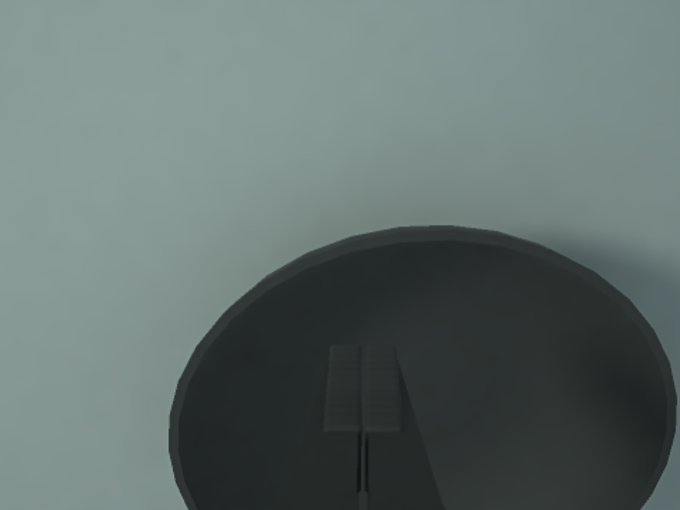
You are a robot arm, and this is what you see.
Question: the depth at the bowl at (475, 366)?
Answer: 9.3 in.

Question: Is the gap between the camera and the point at (506, 479) smaller than 20 in? Answer yes or no.
Answer: Yes.

Question: Quick check: how far is the point at (150, 284) from the bowl at (475, 366)?
Answer: 4.8 in.

Question: Distance from camera to the point at (27, 344): does it exceed 22 in? Answer yes or no.
Answer: No.

Question: Depth to the point at (150, 284), please.
Answer: 8.9 in.

Question: For the log: distance between the point at (74, 85) and the point at (279, 437)?
Answer: 5.6 in.

Question: Could you estimate how far the point at (74, 85) is from the camera?
Answer: 7.6 in.

Question: What distance separates the point at (506, 479) from the point at (540, 77)?
Answer: 6.1 in.

